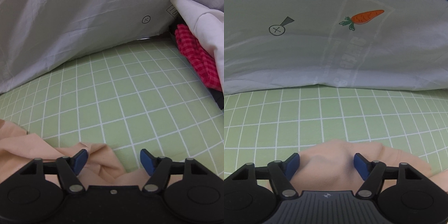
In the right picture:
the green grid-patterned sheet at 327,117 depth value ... 22.0 centimeters
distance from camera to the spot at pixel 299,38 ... 18.5 centimeters
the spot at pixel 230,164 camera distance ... 15.1 centimeters
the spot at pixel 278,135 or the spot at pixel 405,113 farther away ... the spot at pixel 405,113
